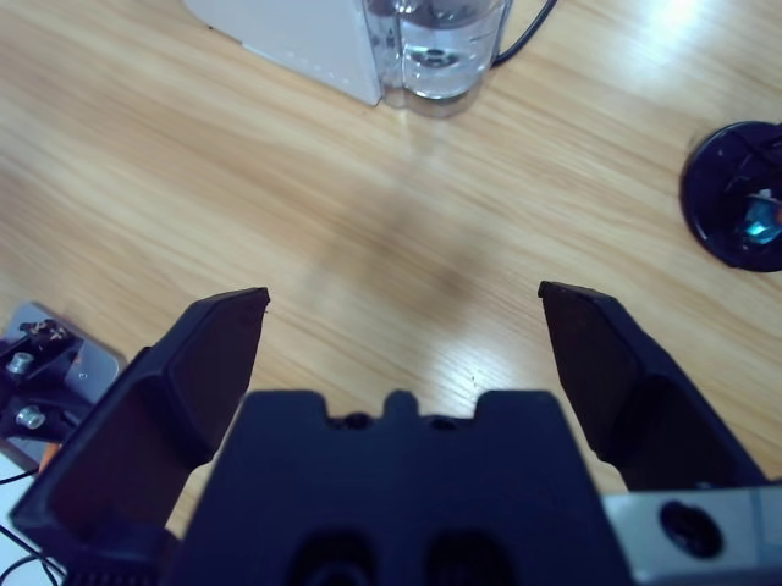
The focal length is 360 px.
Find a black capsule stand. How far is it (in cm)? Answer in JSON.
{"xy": [739, 197], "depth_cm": 24.3}
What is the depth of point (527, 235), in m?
0.270
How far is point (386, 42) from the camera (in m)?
0.215
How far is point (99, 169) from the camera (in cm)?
29.9
